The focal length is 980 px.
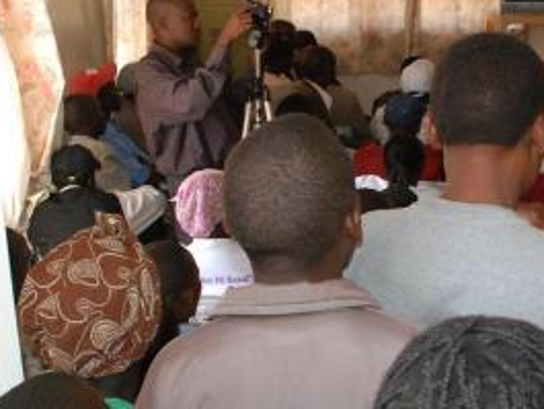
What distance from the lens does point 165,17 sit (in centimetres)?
340

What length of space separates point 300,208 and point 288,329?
163 millimetres

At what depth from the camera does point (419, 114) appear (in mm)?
3621

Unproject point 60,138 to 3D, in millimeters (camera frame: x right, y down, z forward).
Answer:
(-888, -280, 4327)

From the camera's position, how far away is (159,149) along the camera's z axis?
341cm

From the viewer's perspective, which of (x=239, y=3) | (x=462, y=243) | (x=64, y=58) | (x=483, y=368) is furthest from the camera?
(x=239, y=3)

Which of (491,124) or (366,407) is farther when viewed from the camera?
(491,124)

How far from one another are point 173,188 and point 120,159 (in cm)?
44

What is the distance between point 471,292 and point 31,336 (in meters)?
0.69

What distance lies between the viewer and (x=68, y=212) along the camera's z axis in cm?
241

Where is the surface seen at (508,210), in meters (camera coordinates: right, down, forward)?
(0.36, 0.01, 1.46)

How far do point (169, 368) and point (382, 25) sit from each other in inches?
249

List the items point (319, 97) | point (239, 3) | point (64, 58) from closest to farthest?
point (319, 97), point (64, 58), point (239, 3)

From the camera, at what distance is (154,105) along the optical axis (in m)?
3.31

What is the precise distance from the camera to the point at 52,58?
416cm

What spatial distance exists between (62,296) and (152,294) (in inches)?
5.7

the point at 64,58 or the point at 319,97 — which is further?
the point at 64,58

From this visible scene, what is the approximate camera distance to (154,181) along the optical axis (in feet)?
12.5

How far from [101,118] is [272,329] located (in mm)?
2855

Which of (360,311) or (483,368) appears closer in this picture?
(483,368)

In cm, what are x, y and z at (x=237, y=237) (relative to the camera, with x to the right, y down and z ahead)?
(-4, 4, 132)

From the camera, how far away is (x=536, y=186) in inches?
100

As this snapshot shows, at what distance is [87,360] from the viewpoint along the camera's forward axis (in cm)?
158
